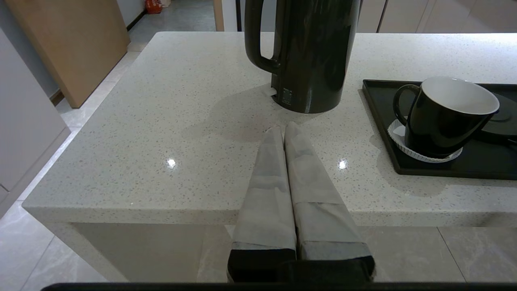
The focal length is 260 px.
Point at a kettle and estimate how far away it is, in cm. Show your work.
Pixel: (311, 52)
Endpoints: (247, 56), (349, 56)
Size in pixels = 349 - 247 = 102 px
Real size ≈ 17.1 cm
Distance = focal length × real size / size in pixels = 260 × 17.1 / 102 = 43.6 cm
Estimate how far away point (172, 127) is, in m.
0.452
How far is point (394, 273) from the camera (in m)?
1.075
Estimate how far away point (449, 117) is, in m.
0.325
